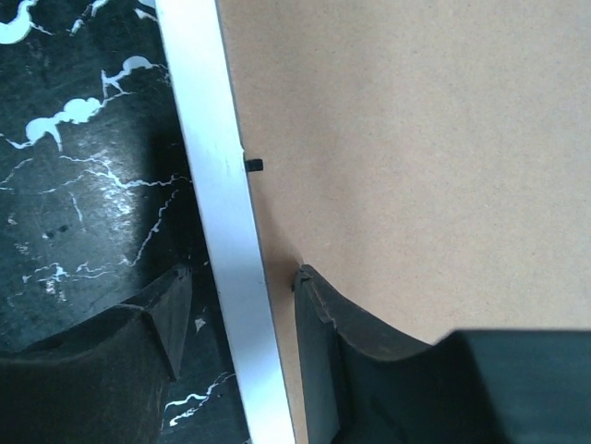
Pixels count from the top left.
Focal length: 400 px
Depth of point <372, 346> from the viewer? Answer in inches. 2.9 inches
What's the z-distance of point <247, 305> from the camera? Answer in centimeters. 15.4 centimeters
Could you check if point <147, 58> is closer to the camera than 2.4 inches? no
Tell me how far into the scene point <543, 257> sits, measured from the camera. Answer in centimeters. 18.1 centimeters
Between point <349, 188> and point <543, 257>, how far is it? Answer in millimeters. 94 millimeters
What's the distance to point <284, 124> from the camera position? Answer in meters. 0.143 meters
